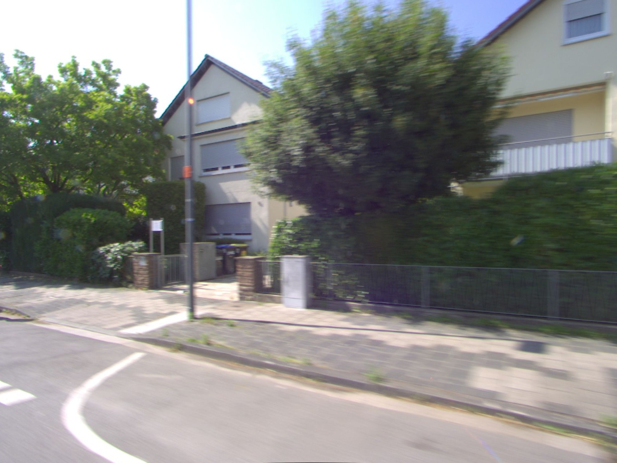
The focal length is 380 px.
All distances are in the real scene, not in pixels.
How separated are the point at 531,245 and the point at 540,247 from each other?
134 millimetres

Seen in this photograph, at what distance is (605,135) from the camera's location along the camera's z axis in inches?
476

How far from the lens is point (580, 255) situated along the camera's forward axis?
5684 mm

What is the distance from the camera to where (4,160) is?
14139 mm

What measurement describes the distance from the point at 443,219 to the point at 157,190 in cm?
1288

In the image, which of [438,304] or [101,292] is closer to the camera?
[438,304]

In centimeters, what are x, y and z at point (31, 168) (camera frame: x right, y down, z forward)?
(-1079, -237, 1482)

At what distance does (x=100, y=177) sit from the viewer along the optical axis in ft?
50.1

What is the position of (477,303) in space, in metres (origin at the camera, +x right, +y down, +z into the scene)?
(2.93, 1.19, 6.50)

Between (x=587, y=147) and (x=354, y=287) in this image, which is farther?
(x=587, y=147)

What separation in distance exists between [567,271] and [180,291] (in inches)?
343

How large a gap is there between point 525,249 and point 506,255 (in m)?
0.28

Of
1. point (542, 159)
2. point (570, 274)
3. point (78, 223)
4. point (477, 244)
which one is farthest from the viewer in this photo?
point (78, 223)

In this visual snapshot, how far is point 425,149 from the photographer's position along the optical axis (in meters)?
6.99

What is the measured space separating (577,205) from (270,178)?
541cm

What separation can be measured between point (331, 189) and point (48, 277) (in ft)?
39.7

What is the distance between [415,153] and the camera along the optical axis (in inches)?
283

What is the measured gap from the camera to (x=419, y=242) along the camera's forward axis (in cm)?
710

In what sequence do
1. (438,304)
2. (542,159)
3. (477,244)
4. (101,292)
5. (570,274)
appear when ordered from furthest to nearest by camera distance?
(542,159), (101,292), (438,304), (477,244), (570,274)

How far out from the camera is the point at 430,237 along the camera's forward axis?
23.1 ft

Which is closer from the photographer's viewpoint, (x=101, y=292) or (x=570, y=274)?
(x=570, y=274)

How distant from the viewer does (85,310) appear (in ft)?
28.0

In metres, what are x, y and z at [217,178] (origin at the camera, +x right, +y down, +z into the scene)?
(-4.28, -2.42, 17.87)
